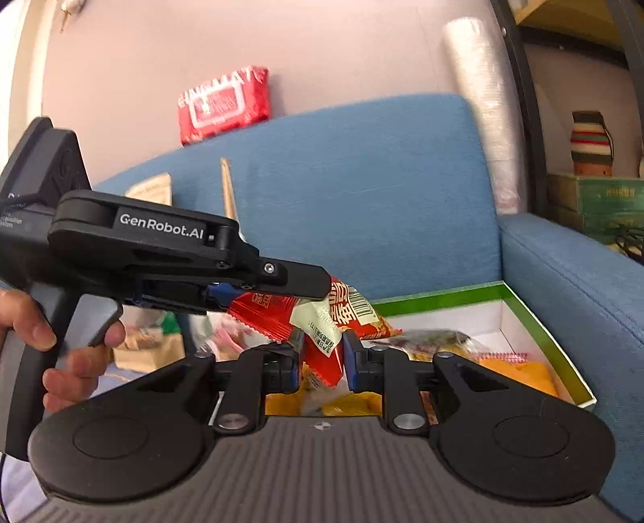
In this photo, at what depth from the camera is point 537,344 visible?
21.9 cm

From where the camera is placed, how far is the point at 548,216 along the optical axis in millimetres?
384

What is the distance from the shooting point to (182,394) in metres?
0.06

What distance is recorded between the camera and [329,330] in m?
0.14

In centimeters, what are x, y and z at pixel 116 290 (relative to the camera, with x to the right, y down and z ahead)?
(-10.0, 1.2, 11.7)

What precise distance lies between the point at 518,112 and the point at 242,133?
41.4 centimetres

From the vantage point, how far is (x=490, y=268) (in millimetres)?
324

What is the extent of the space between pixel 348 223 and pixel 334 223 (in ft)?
0.06

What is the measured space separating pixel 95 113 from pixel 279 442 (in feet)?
2.65

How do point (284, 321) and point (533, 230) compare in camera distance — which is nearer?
point (284, 321)

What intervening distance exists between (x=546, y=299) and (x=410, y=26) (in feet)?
1.48

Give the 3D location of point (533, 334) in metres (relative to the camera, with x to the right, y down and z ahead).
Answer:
(0.197, 0.066, 0.231)

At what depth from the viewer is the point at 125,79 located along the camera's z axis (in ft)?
1.50

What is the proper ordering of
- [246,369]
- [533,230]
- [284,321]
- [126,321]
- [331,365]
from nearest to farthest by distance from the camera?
1. [246,369]
2. [331,365]
3. [284,321]
4. [533,230]
5. [126,321]

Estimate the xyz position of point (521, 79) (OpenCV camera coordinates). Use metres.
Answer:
(0.297, -0.283, 0.318)

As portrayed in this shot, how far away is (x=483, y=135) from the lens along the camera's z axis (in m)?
0.34

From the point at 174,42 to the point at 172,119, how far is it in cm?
18.1

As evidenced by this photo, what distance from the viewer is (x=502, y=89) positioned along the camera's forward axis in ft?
1.04

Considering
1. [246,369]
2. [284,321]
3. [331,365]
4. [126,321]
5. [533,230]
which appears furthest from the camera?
[126,321]

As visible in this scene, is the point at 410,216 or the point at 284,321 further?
the point at 410,216

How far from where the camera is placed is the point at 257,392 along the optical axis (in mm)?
69

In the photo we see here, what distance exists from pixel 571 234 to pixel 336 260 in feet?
0.95
